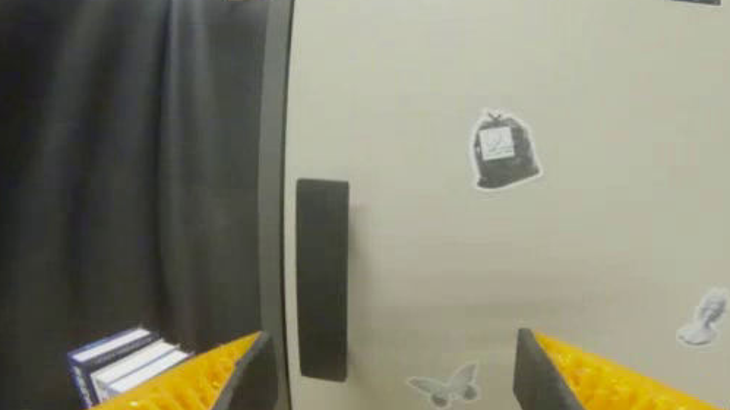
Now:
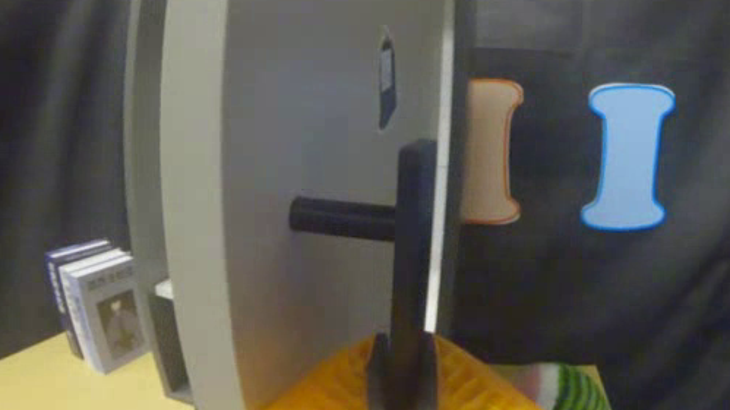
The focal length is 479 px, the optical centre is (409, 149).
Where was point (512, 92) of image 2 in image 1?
hidden
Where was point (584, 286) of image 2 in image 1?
hidden
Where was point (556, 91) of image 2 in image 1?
hidden
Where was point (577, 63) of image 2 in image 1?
hidden
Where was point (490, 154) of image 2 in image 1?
hidden
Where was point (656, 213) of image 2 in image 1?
out of view
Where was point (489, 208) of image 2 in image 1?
hidden
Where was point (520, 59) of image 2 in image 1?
hidden
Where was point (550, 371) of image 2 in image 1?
out of view
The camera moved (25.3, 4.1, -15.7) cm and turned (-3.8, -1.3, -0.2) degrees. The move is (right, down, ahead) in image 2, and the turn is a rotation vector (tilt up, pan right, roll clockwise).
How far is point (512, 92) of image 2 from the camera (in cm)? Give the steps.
Same point in image 1: hidden, so can't triangulate
Depth by eye ≈ 87.8 cm
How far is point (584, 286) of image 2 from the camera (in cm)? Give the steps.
Same point in image 1: hidden, so can't triangulate
Depth by eye ≈ 88.7 cm
